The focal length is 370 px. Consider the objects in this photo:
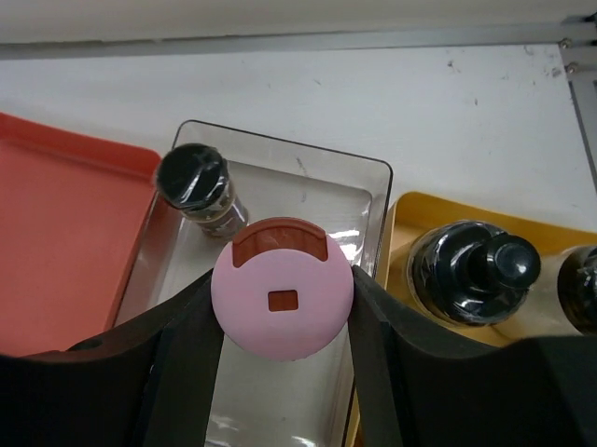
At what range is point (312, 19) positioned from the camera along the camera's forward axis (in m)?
0.357

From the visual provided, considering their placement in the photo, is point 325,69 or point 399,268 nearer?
point 399,268

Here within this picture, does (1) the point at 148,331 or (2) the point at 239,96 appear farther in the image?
(2) the point at 239,96

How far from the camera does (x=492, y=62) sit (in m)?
0.353

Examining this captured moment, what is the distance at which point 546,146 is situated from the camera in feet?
1.089

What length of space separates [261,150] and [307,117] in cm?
5.3

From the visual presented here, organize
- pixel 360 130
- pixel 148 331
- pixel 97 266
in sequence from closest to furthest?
pixel 148 331 → pixel 97 266 → pixel 360 130

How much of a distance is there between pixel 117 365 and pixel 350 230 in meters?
0.259

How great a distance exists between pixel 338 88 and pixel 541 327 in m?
0.253

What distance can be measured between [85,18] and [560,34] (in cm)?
46.9

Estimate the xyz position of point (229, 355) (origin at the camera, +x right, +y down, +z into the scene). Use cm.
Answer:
(-5.4, 9.9, 28.2)

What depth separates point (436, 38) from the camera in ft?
1.194

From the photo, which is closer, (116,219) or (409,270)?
(409,270)

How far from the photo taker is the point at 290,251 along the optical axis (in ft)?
0.382

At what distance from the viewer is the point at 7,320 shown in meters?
0.284

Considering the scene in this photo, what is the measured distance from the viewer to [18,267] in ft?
0.965

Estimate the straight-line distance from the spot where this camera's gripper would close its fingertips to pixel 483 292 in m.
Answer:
0.103

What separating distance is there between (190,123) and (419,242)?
18.6 cm

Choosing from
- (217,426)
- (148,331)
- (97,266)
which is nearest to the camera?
(148,331)

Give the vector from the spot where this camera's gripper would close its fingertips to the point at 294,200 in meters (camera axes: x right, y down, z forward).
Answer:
(0.000, -0.041, 0.165)

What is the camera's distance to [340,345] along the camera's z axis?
0.286m

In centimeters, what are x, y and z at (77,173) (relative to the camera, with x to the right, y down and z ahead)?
(-19.2, -4.5, 31.5)

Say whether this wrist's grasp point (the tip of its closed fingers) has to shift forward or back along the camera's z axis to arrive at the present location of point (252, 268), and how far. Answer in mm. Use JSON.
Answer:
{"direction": "back", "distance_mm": 33}

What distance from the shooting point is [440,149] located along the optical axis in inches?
12.95

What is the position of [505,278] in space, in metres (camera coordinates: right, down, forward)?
(0.090, 0.023, 0.161)

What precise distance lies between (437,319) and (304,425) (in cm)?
13.4

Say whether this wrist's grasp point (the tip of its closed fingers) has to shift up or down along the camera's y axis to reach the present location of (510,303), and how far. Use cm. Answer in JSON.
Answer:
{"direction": "down", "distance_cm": 2.0}
